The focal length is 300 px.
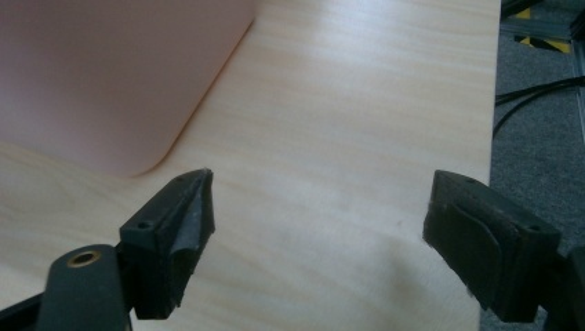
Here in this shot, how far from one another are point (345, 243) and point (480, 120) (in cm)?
9.5

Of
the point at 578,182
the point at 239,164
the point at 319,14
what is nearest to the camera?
the point at 239,164

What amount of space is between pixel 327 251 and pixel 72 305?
10.1 centimetres

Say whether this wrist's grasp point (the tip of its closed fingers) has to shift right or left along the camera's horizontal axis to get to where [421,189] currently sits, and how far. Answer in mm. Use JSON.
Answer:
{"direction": "right", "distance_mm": 52}

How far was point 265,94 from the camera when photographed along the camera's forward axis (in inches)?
7.10

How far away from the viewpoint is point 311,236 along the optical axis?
0.138 meters

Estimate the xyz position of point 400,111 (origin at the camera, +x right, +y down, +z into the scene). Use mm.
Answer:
(59, -29, 162)

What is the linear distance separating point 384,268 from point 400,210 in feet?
0.090

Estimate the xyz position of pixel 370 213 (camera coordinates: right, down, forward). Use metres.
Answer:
(0.036, 0.022, 0.139)

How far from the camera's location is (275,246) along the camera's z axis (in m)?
0.137

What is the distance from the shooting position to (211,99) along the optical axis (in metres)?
0.183

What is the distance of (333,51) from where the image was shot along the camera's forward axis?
0.623ft

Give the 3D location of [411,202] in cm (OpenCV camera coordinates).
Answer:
(5.6, 1.7, 13.9)

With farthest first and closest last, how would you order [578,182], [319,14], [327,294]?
[578,182] > [319,14] > [327,294]

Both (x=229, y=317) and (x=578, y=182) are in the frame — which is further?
(x=578, y=182)

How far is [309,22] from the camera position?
0.204 metres

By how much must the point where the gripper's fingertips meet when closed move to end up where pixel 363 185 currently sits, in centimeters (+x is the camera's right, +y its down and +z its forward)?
(2.6, 0.3, 3.3)

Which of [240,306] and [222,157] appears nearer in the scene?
[240,306]

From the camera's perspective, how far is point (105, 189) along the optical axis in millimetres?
163

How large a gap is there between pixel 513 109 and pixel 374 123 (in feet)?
2.933

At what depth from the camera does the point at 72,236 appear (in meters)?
0.152

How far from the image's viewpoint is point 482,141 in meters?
0.148

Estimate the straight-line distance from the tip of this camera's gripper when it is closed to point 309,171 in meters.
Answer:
0.040

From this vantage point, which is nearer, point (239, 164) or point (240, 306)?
point (240, 306)

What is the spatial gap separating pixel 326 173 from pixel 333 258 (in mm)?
42

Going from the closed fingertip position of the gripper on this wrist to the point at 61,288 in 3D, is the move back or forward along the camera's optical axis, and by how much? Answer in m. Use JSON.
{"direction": "back", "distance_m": 0.061}
